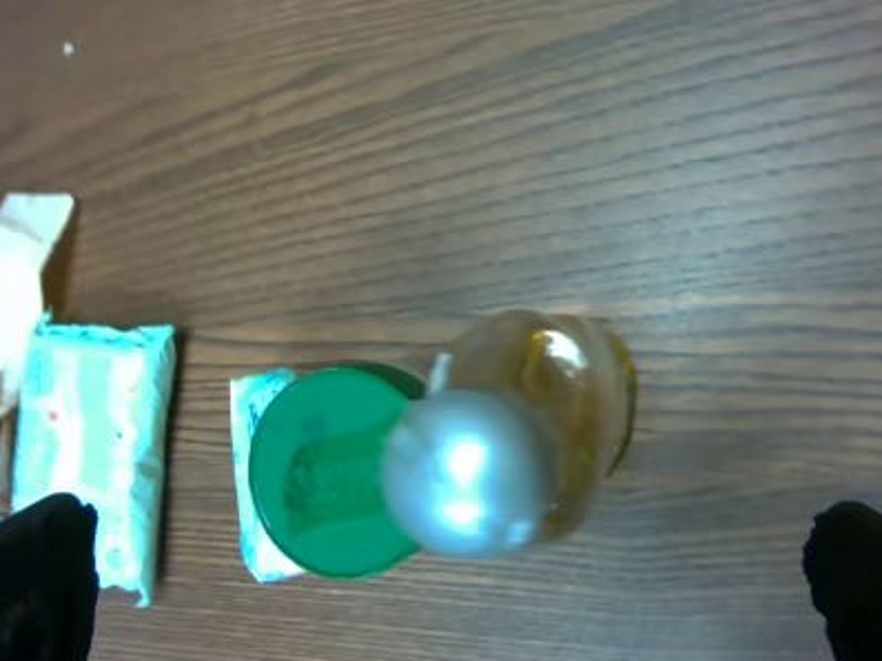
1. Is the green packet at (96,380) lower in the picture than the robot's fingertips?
No.
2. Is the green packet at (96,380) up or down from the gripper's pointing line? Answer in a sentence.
In the gripper's frame, pointing straight at the green packet at (96,380) requires the gripper to move down.
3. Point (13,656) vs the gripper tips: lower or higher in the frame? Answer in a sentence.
In the frame, point (13,656) appears lower than the gripper tips.
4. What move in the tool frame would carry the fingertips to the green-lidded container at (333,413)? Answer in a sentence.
Shift 4.4 cm left, 6.2 cm down and 11.4 cm forward.
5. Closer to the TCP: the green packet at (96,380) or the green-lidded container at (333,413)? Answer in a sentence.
The green-lidded container, it's closer.
